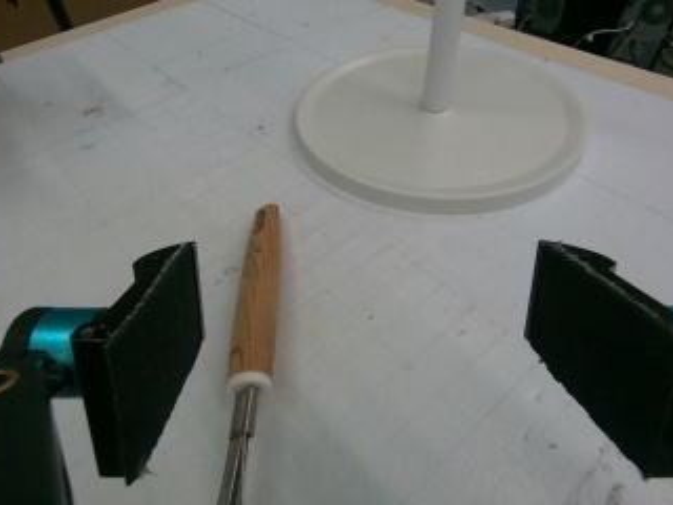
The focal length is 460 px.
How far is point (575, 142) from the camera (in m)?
0.295
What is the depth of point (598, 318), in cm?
7.9
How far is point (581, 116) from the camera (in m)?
0.311
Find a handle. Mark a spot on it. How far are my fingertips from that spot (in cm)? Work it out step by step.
Where the fingertips would meet: pixel (353, 278), depth ~ 11.2 cm
Handle: pixel (251, 367), depth ~ 18.6 cm
Forward = object depth - fingertip depth = 18.6 - 11.2 = 7.4 cm
Right of the fingertips ~ -3.6 cm
Down from the fingertips ~ 4.0 cm
Distance = sqrt(forward**2 + right**2 + down**2) = sqrt(7.4**2 + (-3.6)**2 + 4.0**2) = 9.1 cm
